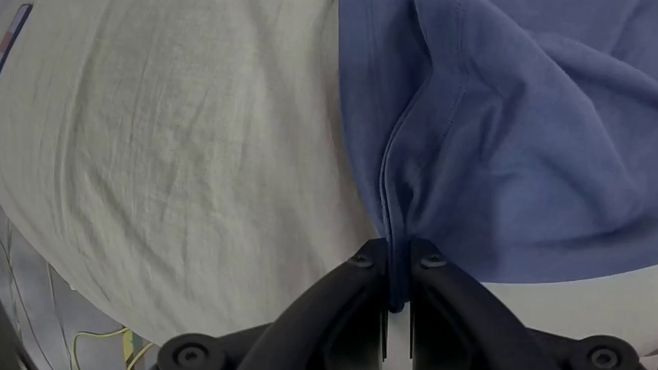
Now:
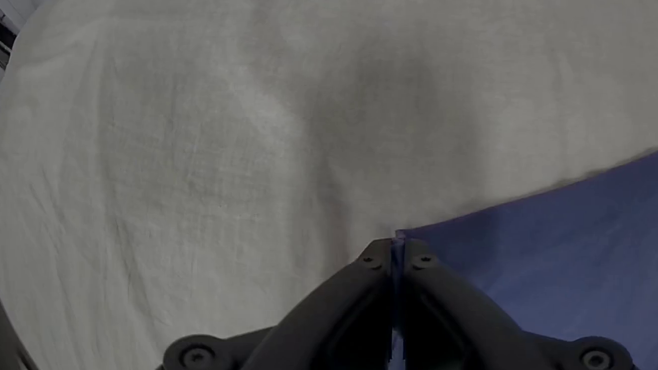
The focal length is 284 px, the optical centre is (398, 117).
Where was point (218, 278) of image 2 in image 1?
out of view
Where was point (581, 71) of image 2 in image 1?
out of view
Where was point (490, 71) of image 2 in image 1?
out of view
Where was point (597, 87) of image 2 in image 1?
out of view
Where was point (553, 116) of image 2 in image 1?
out of view
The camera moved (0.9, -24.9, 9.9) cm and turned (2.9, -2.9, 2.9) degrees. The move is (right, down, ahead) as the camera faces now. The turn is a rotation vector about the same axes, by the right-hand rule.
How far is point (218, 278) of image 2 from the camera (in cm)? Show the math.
In image 1: out of view, so can't triangulate
Depth by eye ≈ 11.1 cm
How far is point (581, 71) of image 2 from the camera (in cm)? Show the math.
In image 1: out of view, so can't triangulate
Depth by eye ≈ 16.3 cm
